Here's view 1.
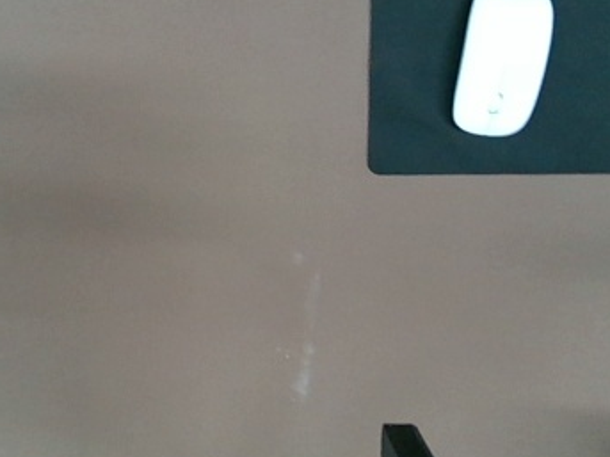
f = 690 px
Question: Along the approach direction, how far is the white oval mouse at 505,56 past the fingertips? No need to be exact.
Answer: 342mm

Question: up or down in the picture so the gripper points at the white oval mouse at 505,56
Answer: Up

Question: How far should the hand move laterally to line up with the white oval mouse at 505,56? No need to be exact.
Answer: Right: 212mm

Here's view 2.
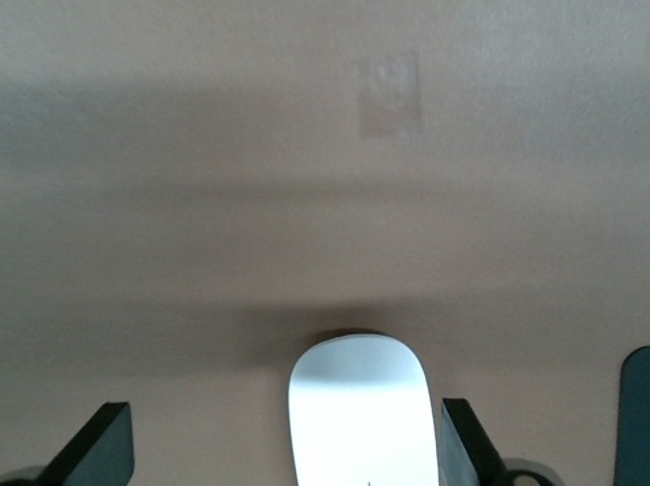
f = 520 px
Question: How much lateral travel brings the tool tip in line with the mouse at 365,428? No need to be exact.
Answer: Right: 28mm

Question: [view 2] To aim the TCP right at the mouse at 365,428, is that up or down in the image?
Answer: Down

